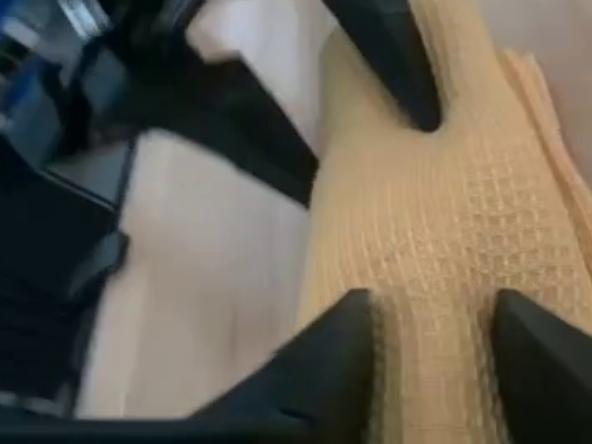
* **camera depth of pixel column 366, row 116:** 157 mm
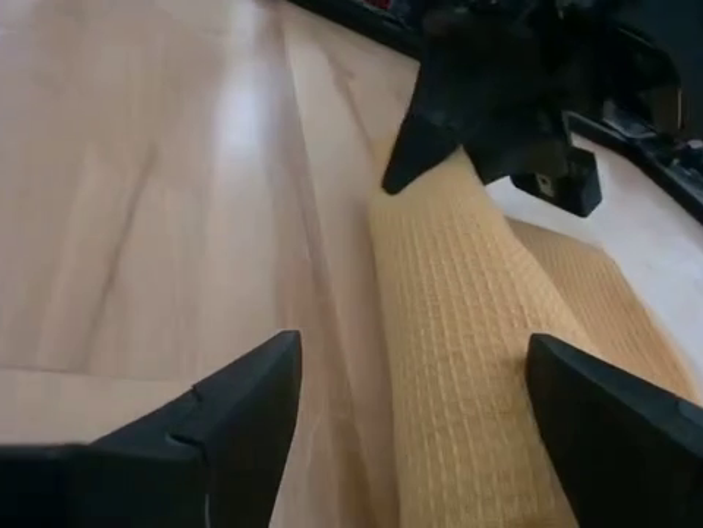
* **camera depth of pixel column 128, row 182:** 170 mm
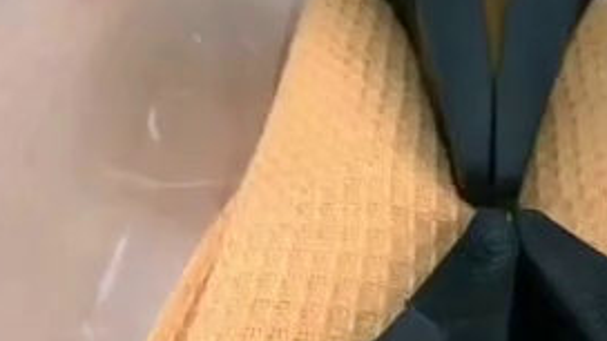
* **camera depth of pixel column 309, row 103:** 125 mm
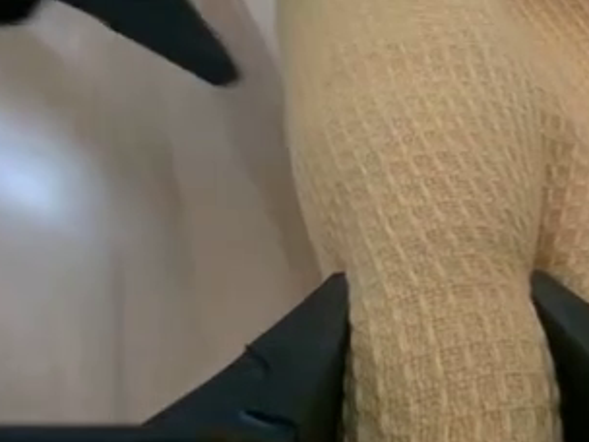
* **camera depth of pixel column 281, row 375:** 70 mm
